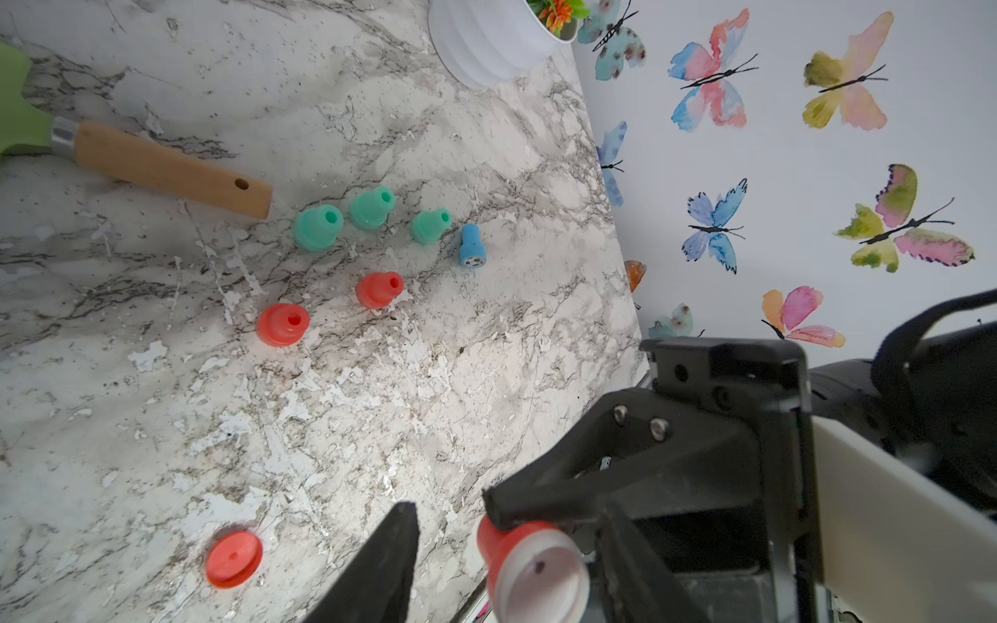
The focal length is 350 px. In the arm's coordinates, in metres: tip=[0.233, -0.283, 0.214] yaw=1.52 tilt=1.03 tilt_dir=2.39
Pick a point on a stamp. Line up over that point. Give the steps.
Stamp: at (530, 572)
Going straight down, the gripper lands at: (503, 515)
Gap right in the picture ≈ 0.000 m
Gap up in the picture ≈ -0.010 m
Picture right, in the arm's axes = (cos(yaw), sin(yaw)) = (cos(1.52), sin(1.52)) = (0.051, 0.999)
Picture up, in the arm's axes = (-sin(yaw), cos(yaw)) = (-0.999, 0.051)
Move = gap right × picture right + gap up × picture up = 0.000 × (0.051, 0.999) + (-0.010) × (-0.999, 0.051) = (0.010, -0.001) m
New position = tip + move = (0.233, -0.283) + (0.010, -0.001) = (0.243, -0.284) m
Distance to move = √(0.010² + (-0.001)²) = 0.010 m
Lined up to begin with (within 0.02 m)? 0.010 < 0.02, so yes
